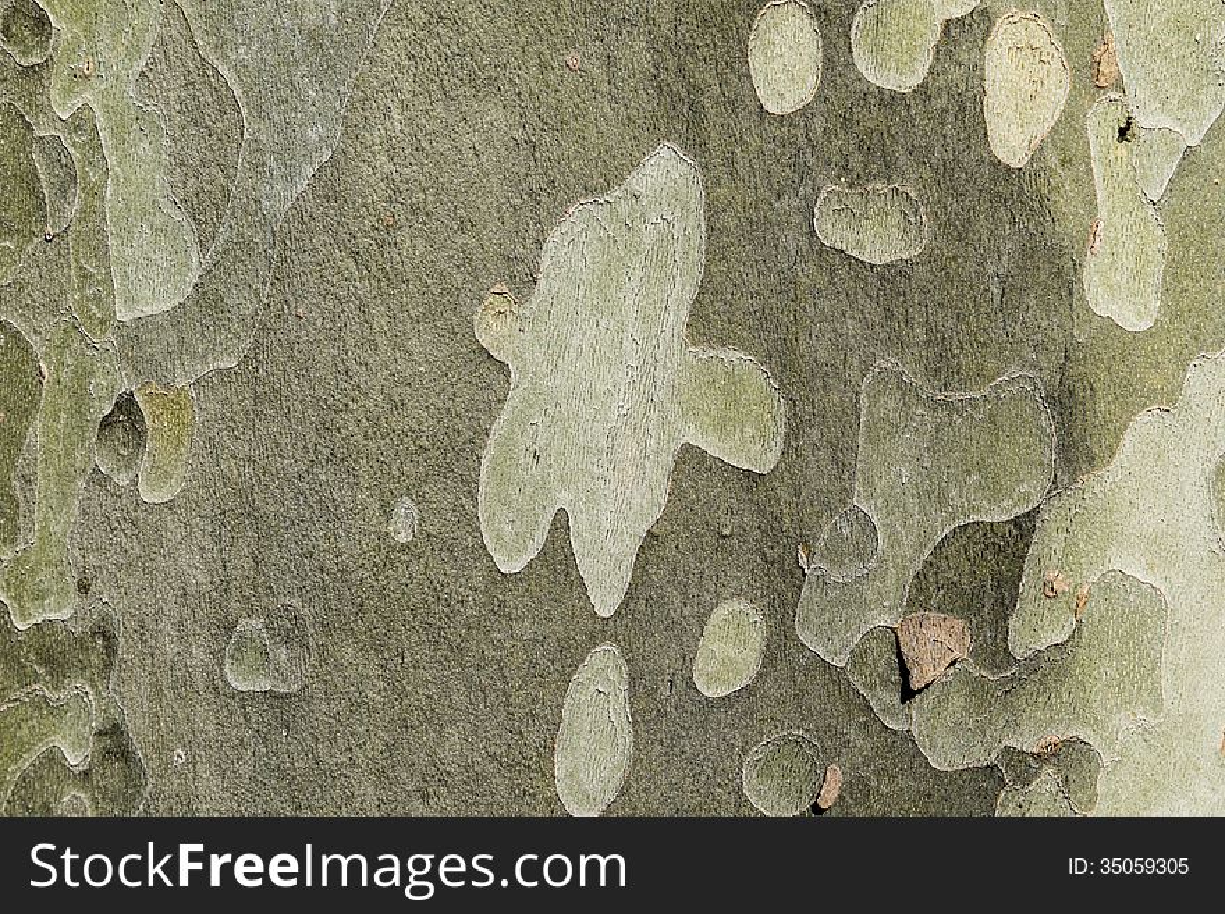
the brown bark fragment seen at (x=931, y=644) real width = 1.9 cm
